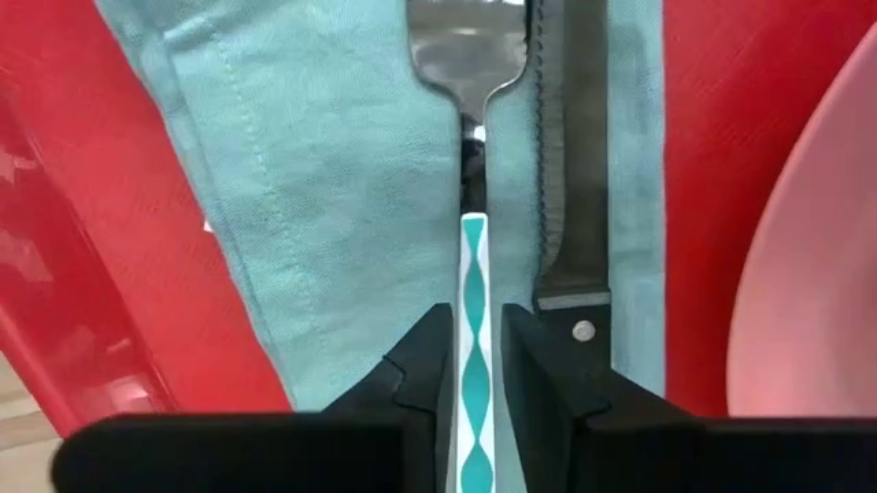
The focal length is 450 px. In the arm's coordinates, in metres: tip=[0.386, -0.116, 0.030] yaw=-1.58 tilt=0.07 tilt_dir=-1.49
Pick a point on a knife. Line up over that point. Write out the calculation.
Knife: at (572, 163)
Spot straight below the gripper: (475, 304)
Error right in the image: about 0.025 m
Error up in the image: about 0.038 m
Image right, in the arm's axes = (cos(yaw), sin(yaw)) = (cos(-1.58), sin(-1.58)) = (-0.009, -1.000)
Image up, in the arm's axes = (-sin(yaw), cos(yaw)) = (1.000, -0.009)
Move = error right * image right + error up * image up = 0.025 * (-0.009, -1.000) + 0.038 * (1.000, -0.009) = (0.038, -0.025) m
Goal = tip + move = (0.386, -0.116) + (0.038, -0.025) = (0.424, -0.141) m
Distance to move = sqrt(0.038^2 + (-0.025)^2) = 0.045 m
Lined up before moving (within 0.02 m)? 0.045 >= 0.02, so no
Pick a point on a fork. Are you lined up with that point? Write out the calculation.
Fork: at (470, 206)
Spot straight below the gripper: (475, 304)
Error right in the image: about -0.001 m
Error up in the image: about 0.027 m
Image right, in the arm's axes = (cos(yaw), sin(yaw)) = (cos(-1.58), sin(-1.58)) = (-0.009, -1.000)
Image up, in the arm's axes = (-sin(yaw), cos(yaw)) = (1.000, -0.009)
Move = error right * image right + error up * image up = -0.001 * (-0.009, -1.000) + 0.027 * (1.000, -0.009) = (0.027, 0.001) m
Goal = tip + move = (0.386, -0.116) + (0.027, 0.001) = (0.413, -0.115) m
Distance to move = sqrt(0.027^2 + 0.001^2) = 0.027 m
Lined up (within 0.02 m)? 0.027 >= 0.02, so no
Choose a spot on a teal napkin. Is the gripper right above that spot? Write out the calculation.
Teal napkin: at (329, 178)
Spot straight below the gripper: (475, 304)
Error right in the image: about -0.036 m
Error up in the image: about 0.035 m
Image right, in the arm's axes = (cos(yaw), sin(yaw)) = (cos(-1.58), sin(-1.58)) = (-0.009, -1.000)
Image up, in the arm's axes = (-sin(yaw), cos(yaw)) = (1.000, -0.009)
Move = error right * image right + error up * image up = -0.036 * (-0.009, -1.000) + 0.035 * (1.000, -0.009) = (0.035, 0.036) m
Goal = tip + move = (0.386, -0.116) + (0.035, 0.036) = (0.421, -0.080) m
Distance to move = sqrt(0.035^2 + 0.036^2) = 0.050 m
Lined up (within 0.02 m)? 0.050 >= 0.02, so no
